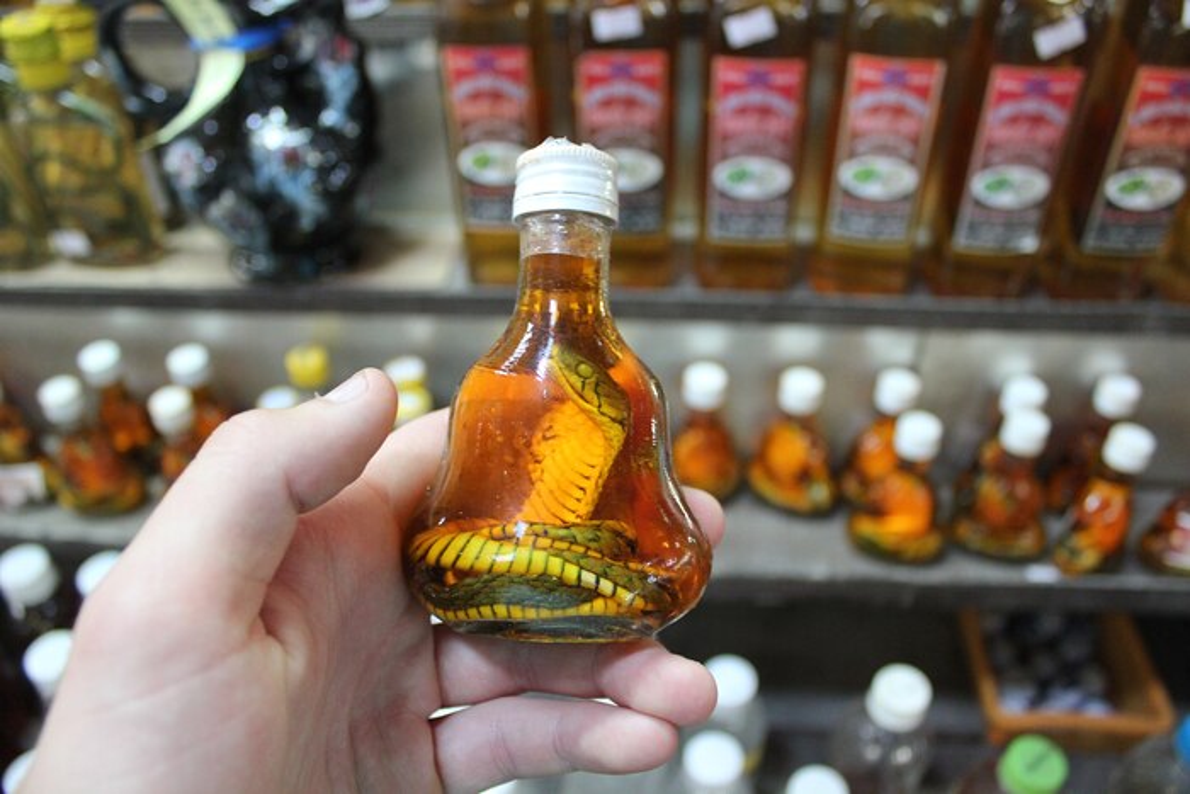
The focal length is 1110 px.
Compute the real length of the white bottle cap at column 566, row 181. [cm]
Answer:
About 2.2 centimeters
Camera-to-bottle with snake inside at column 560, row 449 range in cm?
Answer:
About 26.0 centimeters
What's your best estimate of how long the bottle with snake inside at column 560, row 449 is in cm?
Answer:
About 11.8 centimeters
